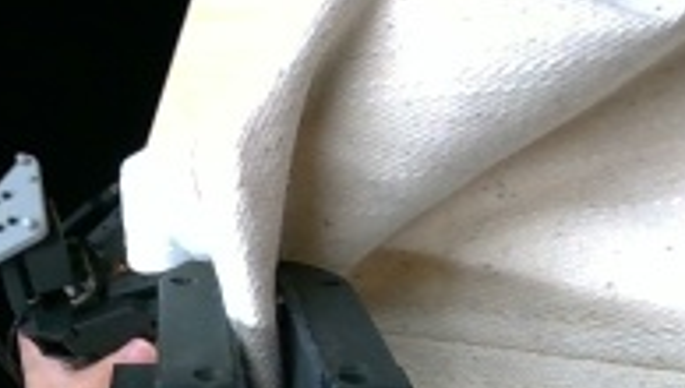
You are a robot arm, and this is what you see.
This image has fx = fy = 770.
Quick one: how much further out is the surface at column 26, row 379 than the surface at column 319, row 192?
10.3 inches

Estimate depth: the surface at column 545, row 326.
6.6 inches

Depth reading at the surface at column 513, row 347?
6.7 inches

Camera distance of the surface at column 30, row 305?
13.8 inches

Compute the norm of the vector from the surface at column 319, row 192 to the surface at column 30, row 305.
10.9 inches

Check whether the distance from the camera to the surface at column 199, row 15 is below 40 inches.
Yes

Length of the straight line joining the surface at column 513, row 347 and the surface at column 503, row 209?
1.3 inches

